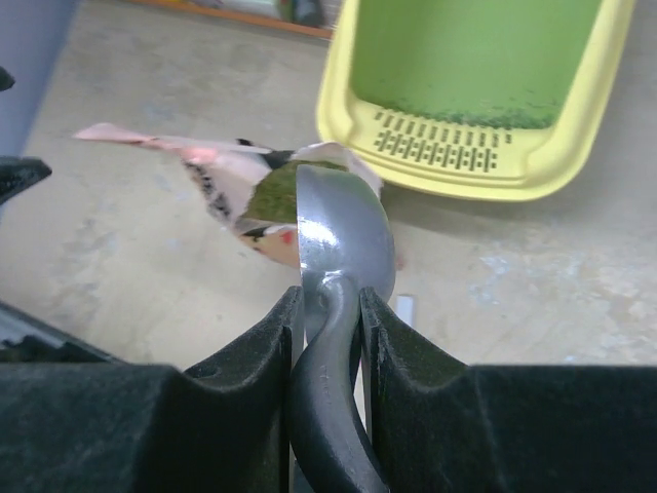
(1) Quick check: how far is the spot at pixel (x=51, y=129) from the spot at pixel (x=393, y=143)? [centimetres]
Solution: Roughly 58.8 cm.
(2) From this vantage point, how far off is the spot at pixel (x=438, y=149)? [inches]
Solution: It's roughly 15.9 in from the lens.
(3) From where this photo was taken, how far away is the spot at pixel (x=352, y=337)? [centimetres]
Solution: 11.6 cm from the camera.
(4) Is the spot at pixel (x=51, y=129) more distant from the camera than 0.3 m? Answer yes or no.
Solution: yes
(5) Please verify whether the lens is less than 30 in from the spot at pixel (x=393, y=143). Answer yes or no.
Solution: yes
